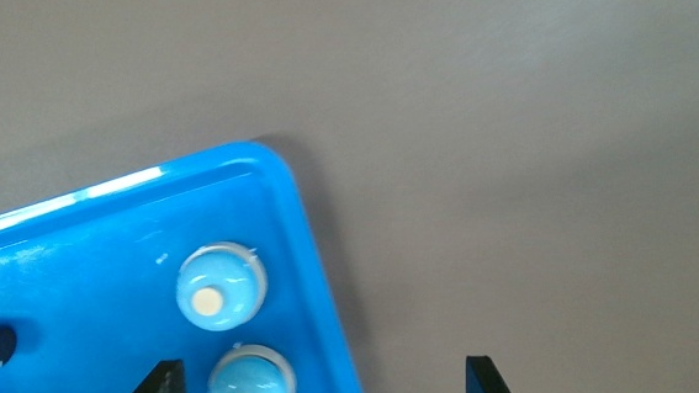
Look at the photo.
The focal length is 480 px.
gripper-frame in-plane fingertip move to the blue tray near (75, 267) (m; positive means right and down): -0.20, 0.02
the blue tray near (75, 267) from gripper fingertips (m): 0.28
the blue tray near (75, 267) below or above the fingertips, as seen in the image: above
